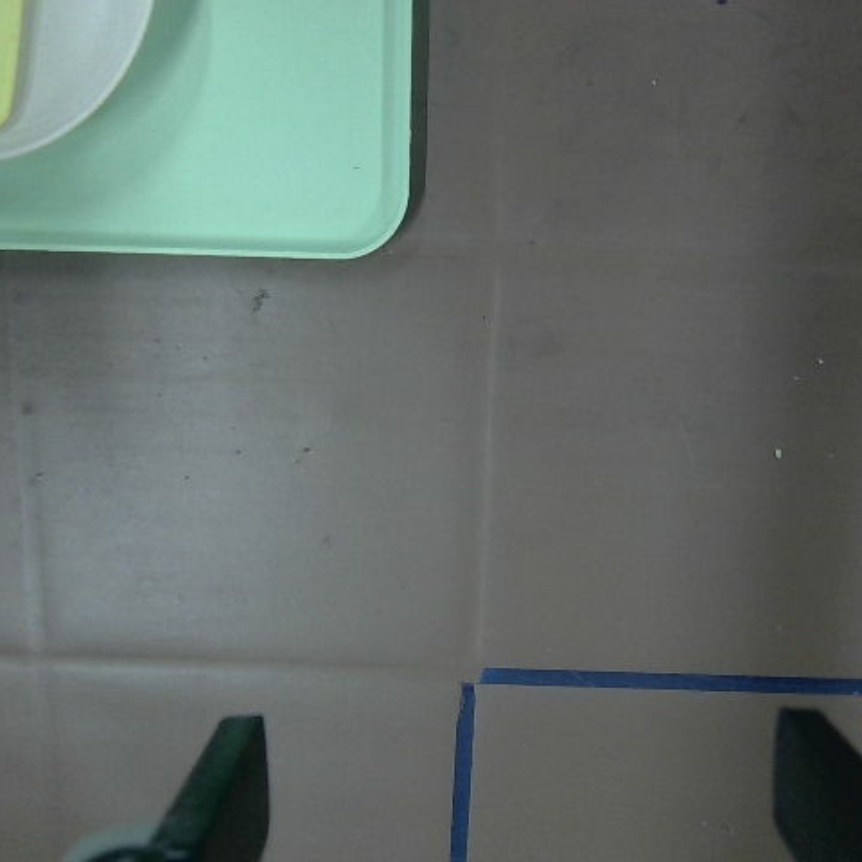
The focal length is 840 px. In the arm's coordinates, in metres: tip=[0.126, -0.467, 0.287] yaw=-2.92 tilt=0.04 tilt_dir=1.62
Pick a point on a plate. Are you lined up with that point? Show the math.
Plate: pixel (81, 43)
Going straight down, the gripper lands at: (481, 458)
Gap right in the picture ≈ -0.190 m
Gap up in the picture ≈ 0.211 m
Picture right, in the arm's axes = (cos(yaw), sin(yaw)) = (cos(-2.92), sin(-2.92)) = (-0.976, -0.220)
Picture up, in the arm's axes = (-sin(yaw), cos(yaw)) = (0.220, -0.976)
Move = gap right × picture right + gap up × picture up = -0.190 × (-0.976, -0.220) + 0.211 × (0.220, -0.976) = (0.232, -0.164) m
Goal = tip + move = (0.126, -0.467) + (0.232, -0.164) = (0.358, -0.631) m
Distance to move = √(0.232² + (-0.164)²) = 0.284 m
Lined up (within 0.02 m)? 0.284 ≥ 0.02, so no
